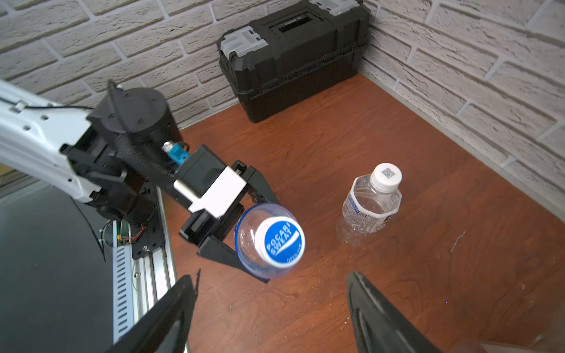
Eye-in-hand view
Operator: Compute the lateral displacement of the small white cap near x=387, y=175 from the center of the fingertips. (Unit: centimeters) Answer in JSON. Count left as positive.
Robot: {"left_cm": -13.1}
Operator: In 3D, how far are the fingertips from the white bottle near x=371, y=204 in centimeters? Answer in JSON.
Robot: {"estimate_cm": 20.6}
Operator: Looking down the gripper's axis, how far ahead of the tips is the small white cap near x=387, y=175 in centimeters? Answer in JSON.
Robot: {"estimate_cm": 14.1}
